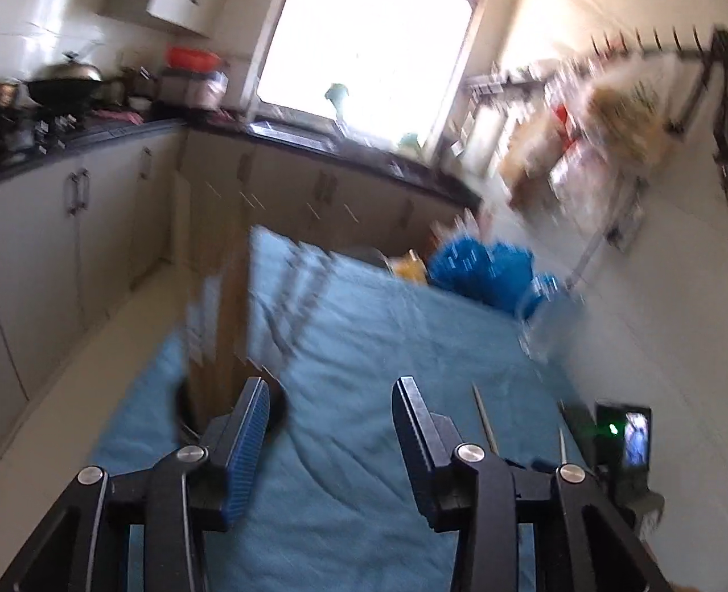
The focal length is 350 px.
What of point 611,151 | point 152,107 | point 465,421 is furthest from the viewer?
point 152,107

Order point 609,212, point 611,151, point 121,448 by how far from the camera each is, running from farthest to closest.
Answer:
1. point 609,212
2. point 611,151
3. point 121,448

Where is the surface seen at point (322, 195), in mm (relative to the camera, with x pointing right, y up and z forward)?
(-185, 460, 1543)

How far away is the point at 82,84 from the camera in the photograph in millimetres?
689

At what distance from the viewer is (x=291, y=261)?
0.610m

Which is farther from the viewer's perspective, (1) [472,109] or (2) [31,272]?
(1) [472,109]

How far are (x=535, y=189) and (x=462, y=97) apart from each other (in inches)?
40.93

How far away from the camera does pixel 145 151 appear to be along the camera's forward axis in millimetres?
1069

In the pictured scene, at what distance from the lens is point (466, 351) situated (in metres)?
0.574

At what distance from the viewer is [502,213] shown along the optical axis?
1.344m

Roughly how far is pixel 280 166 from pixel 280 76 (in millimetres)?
850

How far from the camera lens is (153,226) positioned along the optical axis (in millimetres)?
1395

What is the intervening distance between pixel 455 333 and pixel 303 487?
0.420 metres

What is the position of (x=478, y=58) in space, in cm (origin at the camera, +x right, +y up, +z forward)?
(72.3, 140.5, 165.7)

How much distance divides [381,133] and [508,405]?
6.253 feet

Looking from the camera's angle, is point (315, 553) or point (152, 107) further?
point (152, 107)

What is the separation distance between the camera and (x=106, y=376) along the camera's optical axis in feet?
3.142

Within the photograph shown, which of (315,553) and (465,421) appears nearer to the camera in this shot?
(315,553)

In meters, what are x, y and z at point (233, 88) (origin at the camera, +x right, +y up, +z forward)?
(-0.750, 1.245, 1.716)

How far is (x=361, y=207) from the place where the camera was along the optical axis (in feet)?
5.168

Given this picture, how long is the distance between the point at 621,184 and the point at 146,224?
174.5cm

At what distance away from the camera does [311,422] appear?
0.337 metres

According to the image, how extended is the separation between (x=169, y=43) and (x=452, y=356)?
227.0 cm
